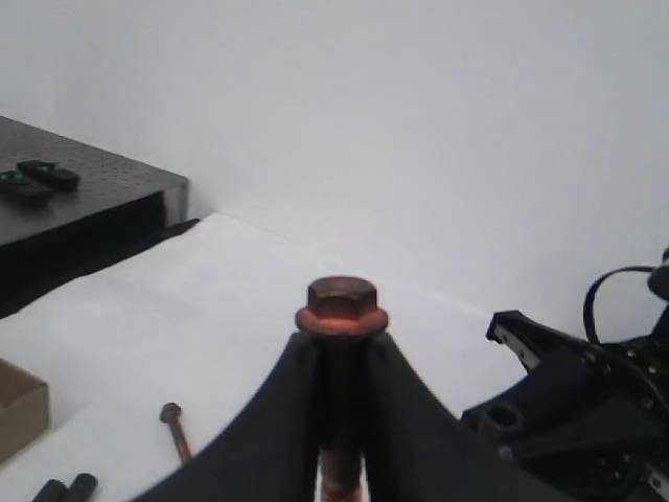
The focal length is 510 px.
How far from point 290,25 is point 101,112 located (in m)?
0.428

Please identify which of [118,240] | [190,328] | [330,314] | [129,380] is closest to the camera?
[330,314]

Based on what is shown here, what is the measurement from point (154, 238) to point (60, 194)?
141 mm

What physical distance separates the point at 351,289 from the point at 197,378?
47.4cm

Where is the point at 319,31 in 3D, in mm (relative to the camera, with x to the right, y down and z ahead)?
(-22, -280, 737)

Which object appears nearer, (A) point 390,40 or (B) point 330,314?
(B) point 330,314

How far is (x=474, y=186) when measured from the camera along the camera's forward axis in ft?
2.327

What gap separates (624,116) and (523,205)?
156mm

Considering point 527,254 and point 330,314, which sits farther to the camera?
point 527,254

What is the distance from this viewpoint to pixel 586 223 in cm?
65.7

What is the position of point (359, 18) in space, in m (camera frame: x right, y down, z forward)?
(0.033, -0.287, 0.706)

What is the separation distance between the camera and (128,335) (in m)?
0.578

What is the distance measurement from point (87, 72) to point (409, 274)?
26.89 inches

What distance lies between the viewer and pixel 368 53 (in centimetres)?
71.6

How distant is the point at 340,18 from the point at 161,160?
42.2 cm

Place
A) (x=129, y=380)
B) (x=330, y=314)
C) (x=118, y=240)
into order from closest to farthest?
1. (x=330, y=314)
2. (x=129, y=380)
3. (x=118, y=240)

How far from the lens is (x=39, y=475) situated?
407 mm

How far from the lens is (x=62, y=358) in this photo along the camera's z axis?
0.530m

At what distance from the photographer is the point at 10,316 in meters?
0.567

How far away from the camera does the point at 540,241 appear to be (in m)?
0.692

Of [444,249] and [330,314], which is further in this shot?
[444,249]

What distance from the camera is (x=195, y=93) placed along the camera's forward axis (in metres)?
0.858

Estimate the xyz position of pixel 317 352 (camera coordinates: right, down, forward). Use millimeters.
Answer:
(-4, 25, 103)
